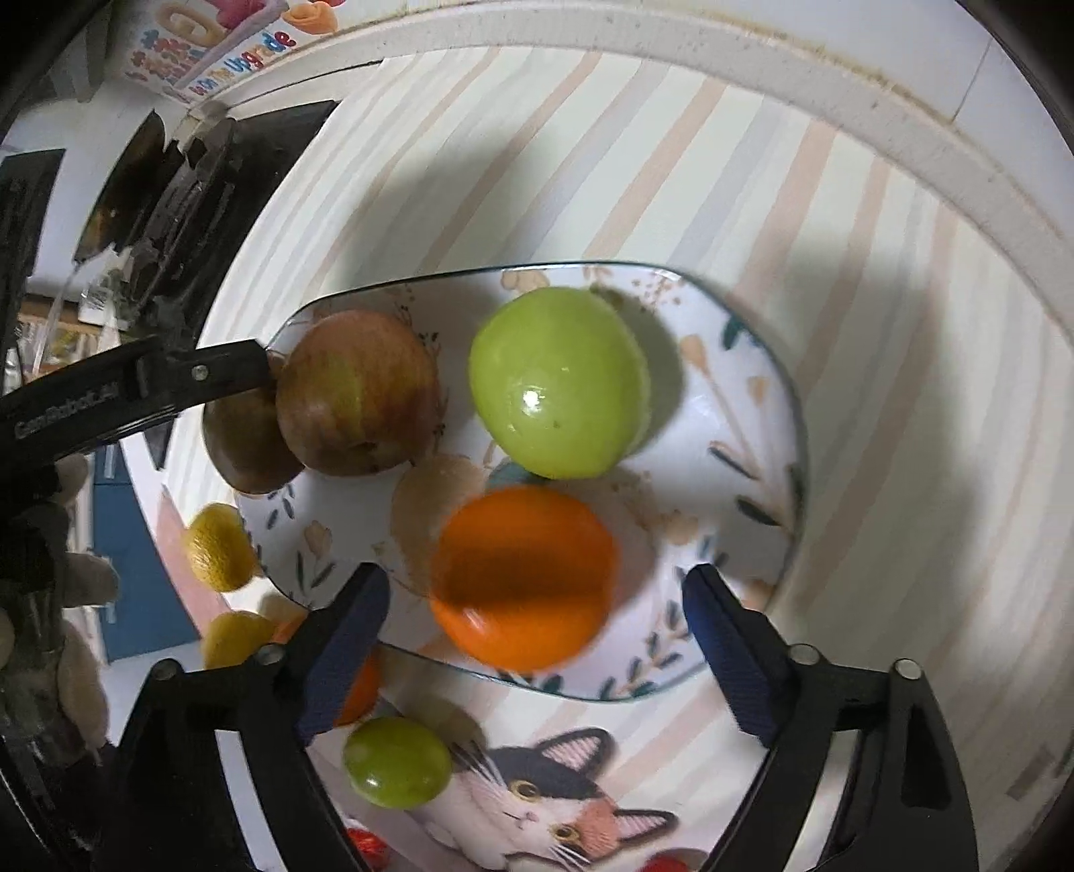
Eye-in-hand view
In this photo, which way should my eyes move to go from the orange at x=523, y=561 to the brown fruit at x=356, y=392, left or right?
left

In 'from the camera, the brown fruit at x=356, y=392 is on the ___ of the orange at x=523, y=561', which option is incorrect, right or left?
right

